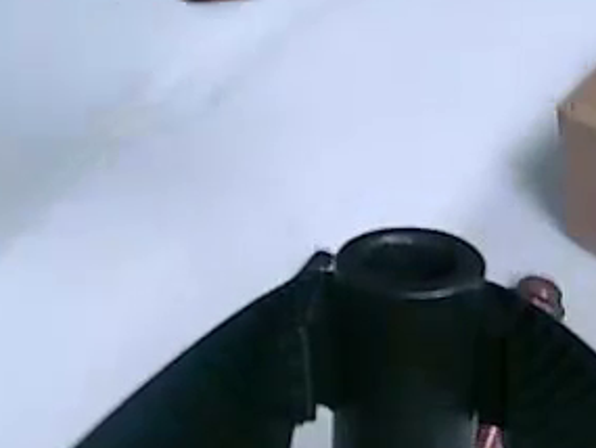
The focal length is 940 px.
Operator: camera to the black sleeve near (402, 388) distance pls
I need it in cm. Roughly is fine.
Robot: 13 centimeters
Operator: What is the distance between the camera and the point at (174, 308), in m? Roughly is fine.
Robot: 0.35 meters
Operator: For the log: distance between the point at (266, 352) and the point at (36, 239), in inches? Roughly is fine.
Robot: 11 inches
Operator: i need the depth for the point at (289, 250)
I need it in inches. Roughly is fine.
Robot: 14 inches
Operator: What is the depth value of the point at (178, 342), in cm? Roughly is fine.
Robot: 34 centimeters
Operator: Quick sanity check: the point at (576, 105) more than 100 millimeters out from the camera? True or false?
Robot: true
